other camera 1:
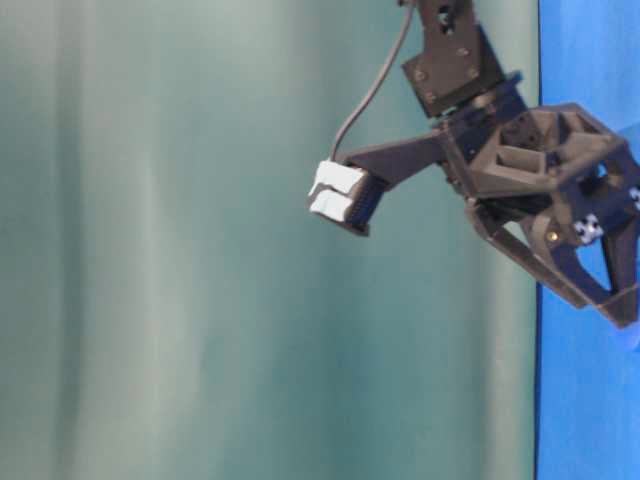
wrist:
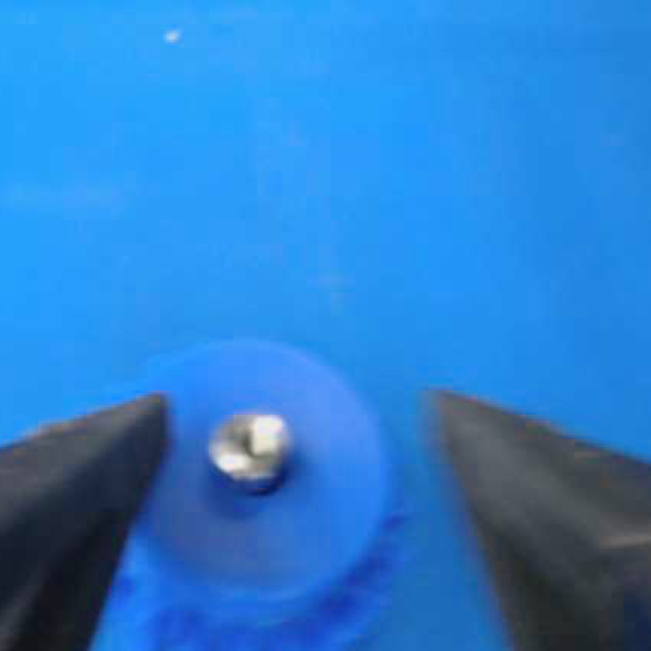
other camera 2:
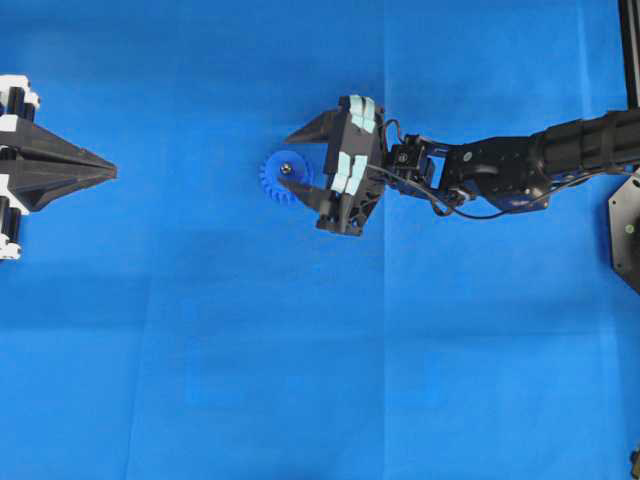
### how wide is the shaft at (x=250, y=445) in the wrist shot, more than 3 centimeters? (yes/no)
no

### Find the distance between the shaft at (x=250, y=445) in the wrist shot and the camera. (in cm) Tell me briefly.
Roughly 16.2 centimeters.

